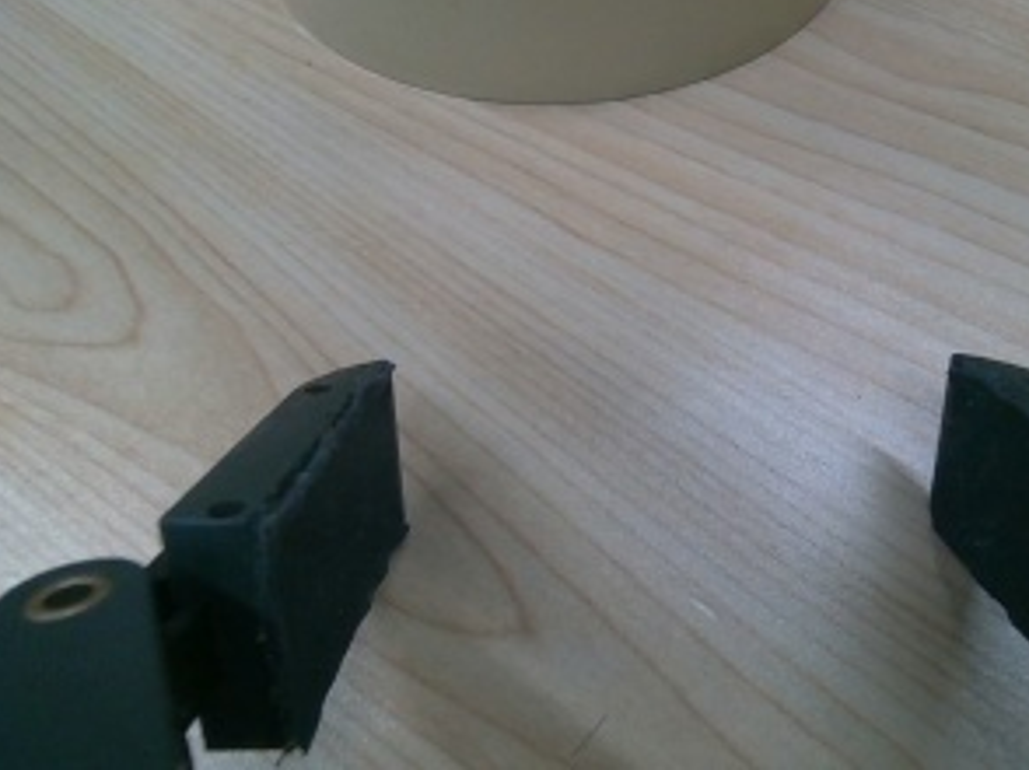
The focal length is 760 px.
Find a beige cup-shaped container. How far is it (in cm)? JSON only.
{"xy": [509, 15], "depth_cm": 12.4}
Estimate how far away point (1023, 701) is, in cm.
9.1
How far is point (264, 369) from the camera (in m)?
0.114
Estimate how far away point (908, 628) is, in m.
0.096
